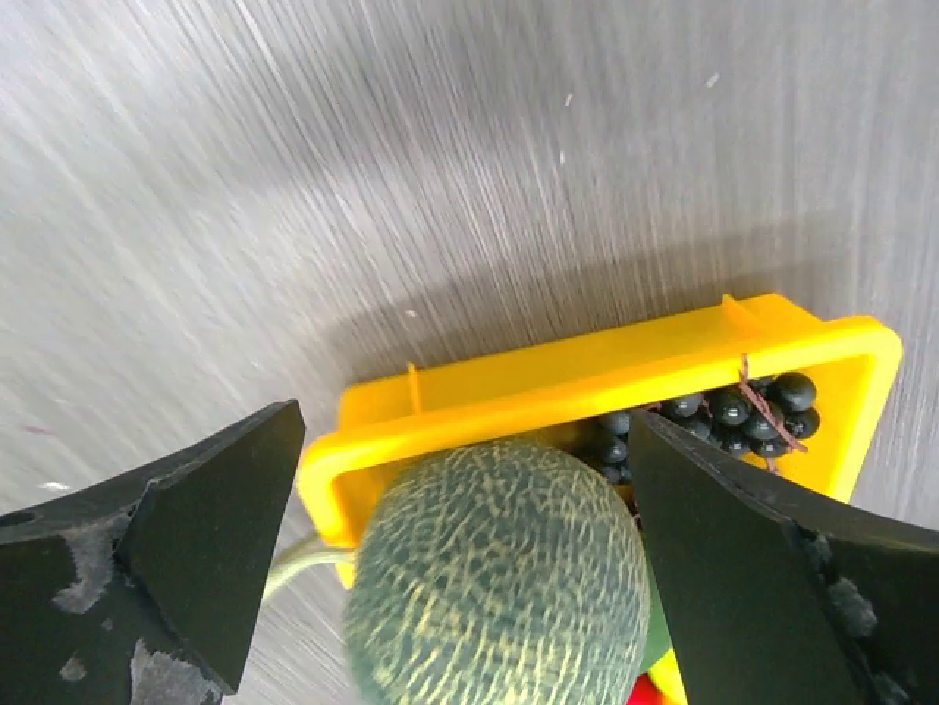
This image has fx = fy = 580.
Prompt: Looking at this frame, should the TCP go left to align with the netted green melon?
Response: no

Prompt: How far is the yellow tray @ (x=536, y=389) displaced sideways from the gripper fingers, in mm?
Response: 28 mm to the right

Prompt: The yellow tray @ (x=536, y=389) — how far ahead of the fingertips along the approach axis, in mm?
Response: about 51 mm

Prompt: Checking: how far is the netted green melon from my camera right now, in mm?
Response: about 172 mm

